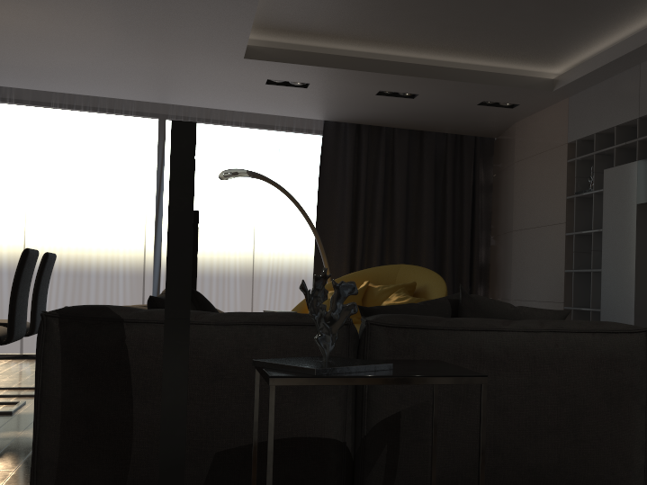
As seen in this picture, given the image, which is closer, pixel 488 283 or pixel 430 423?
pixel 430 423

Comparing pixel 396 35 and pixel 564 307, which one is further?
pixel 564 307

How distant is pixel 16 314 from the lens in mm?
4862

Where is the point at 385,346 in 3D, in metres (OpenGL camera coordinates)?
(0.21, -0.36, -2.72)

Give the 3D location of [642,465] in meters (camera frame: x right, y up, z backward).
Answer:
(1.13, -0.79, -2.69)

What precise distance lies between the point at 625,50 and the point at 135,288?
17.1ft

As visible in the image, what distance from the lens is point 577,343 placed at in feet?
8.92

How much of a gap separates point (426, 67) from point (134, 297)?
12.6ft

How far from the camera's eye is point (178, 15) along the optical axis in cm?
529

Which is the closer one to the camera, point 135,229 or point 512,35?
point 512,35

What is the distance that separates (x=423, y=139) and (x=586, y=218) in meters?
2.59

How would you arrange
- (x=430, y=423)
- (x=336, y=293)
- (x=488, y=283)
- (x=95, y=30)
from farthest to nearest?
(x=488, y=283), (x=95, y=30), (x=430, y=423), (x=336, y=293)

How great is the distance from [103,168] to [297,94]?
224 cm

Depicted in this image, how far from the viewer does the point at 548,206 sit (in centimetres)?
707

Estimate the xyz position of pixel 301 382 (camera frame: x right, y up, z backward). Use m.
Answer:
(-0.06, -0.36, -2.06)

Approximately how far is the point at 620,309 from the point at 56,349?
4343 millimetres

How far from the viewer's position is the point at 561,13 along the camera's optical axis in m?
5.27

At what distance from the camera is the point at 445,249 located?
875 centimetres

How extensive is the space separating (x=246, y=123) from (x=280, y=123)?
0.36m

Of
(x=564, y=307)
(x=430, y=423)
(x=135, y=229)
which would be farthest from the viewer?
(x=135, y=229)

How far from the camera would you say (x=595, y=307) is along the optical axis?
620 cm

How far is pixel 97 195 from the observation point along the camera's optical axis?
8163 millimetres

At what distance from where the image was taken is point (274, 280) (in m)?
8.61
